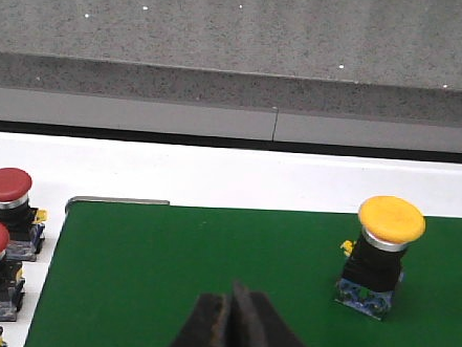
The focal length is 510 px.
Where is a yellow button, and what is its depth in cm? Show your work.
Pixel: (393, 220)
Edge pixels: (359, 208), (425, 230)
Span in pixels = sqrt((425 - 359)^2 + (230 - 208)^2) = 70 px
Real span: about 4.0 cm
Depth = focal length * real span / span in pixels = 510 * 4.0 / 70 = 29.1 cm
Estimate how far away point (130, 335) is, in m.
0.312
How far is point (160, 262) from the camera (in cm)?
36.0
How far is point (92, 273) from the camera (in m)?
0.348
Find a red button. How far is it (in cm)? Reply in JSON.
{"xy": [4, 185], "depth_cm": 40.3}
